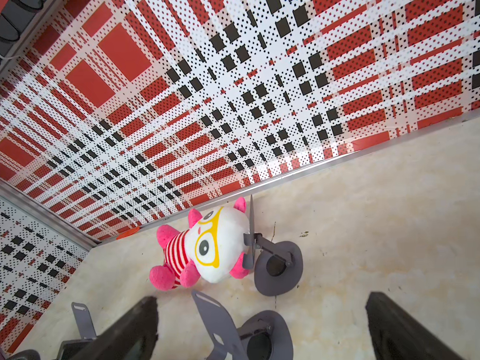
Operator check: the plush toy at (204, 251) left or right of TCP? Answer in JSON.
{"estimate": "left"}
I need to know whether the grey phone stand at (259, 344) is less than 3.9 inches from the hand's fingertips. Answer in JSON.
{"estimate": false}
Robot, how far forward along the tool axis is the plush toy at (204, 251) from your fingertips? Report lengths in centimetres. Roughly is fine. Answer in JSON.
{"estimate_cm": 20}
